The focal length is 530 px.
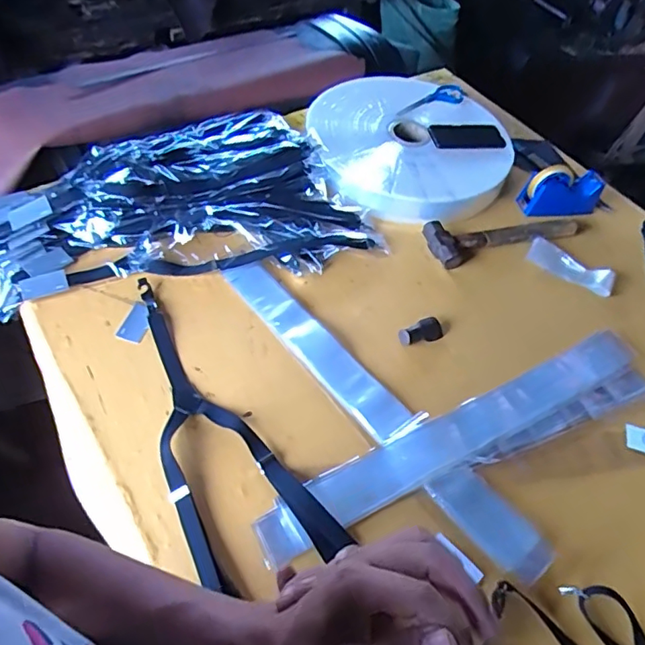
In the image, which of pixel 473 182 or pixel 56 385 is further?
pixel 473 182

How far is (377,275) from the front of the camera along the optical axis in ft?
3.134

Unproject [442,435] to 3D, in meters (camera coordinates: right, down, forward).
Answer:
(0.174, 0.164, 0.767)

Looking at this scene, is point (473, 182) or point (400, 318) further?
point (473, 182)

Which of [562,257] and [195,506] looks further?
[562,257]

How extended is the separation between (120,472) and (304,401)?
0.268 m

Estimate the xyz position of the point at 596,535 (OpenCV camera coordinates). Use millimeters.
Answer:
(363, 282, 702)

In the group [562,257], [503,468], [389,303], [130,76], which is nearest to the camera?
[503,468]

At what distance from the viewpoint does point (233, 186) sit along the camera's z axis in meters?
0.995

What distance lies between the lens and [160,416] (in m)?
0.753

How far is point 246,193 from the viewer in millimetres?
985

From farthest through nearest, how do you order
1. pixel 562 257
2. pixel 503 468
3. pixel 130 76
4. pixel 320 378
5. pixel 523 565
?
pixel 130 76 > pixel 562 257 > pixel 320 378 > pixel 503 468 > pixel 523 565

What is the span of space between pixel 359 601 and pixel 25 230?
0.859 meters

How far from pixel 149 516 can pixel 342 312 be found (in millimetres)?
430

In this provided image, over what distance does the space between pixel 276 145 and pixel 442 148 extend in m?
0.343

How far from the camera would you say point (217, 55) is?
1294mm

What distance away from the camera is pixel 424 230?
1021 millimetres

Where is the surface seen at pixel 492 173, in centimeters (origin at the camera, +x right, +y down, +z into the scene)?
(34.0, -29.8, 105.6)

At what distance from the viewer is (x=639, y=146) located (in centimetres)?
224.3

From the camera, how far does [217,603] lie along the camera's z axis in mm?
360

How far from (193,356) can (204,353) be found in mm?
18

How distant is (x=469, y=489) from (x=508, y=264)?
18.10 inches

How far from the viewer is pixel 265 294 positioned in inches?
35.43
